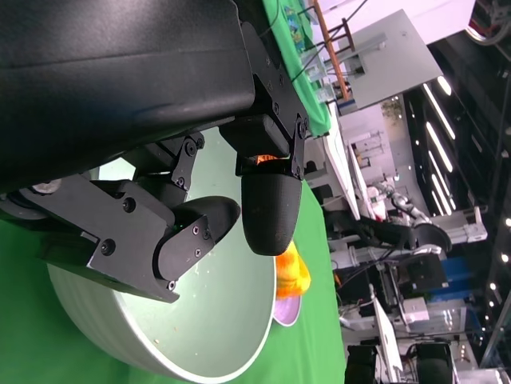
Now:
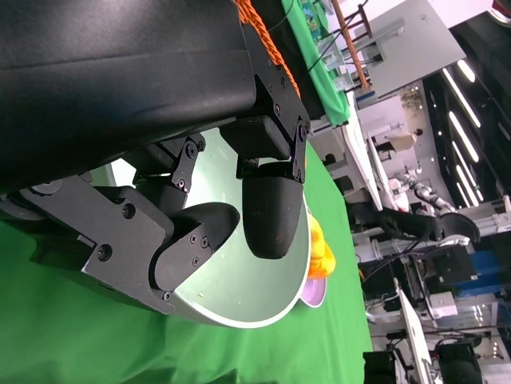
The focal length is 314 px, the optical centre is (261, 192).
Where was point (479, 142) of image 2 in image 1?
[453, 153]
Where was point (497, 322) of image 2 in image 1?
[465, 326]
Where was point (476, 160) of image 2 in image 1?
[450, 170]
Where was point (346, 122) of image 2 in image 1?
[327, 133]
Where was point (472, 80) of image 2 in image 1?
[448, 93]
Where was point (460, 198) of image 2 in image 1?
[434, 206]
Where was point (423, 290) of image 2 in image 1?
[397, 296]
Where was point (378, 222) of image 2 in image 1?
[356, 229]
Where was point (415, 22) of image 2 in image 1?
[396, 38]
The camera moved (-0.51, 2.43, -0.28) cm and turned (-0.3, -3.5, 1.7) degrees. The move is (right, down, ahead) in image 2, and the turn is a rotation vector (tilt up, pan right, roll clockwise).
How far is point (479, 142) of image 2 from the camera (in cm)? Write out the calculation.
Same point in image 1: (453, 153)
Lens distortion: small
With the camera's turn undone = (453, 153) rotated by (0.3, 3.5, -1.7) degrees = (479, 143)
Shift in y = 143 − 142 = 1 px, too small to triangulate
Depth by eye ≈ 462.3 cm
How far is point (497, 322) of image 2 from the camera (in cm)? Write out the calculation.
Same point in image 1: (465, 326)
Lens distortion: small
With the camera's turn undone = (465, 326) rotated by (0.3, 3.5, -1.7) degrees = (497, 323)
Shift in y = 323 − 322 = 1 px, too small to triangulate
Depth by eye ≈ 437.4 cm
